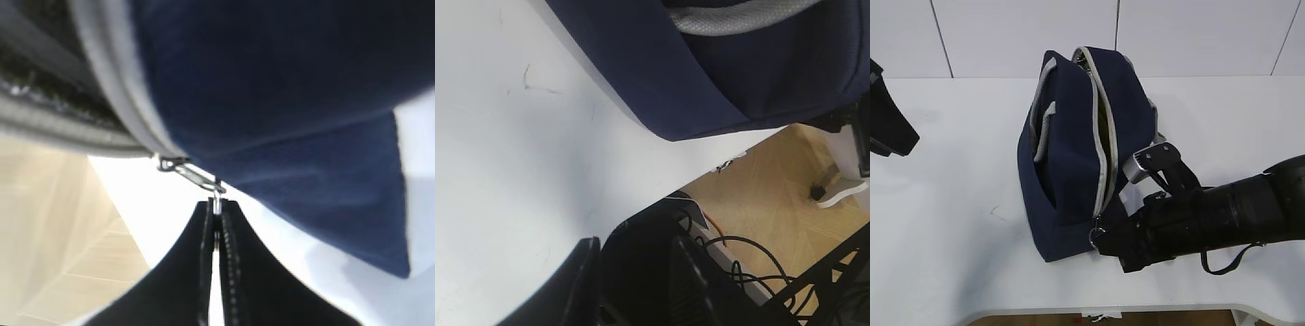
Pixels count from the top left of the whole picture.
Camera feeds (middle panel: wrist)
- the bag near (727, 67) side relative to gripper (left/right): right
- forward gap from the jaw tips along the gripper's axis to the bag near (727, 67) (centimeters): 14
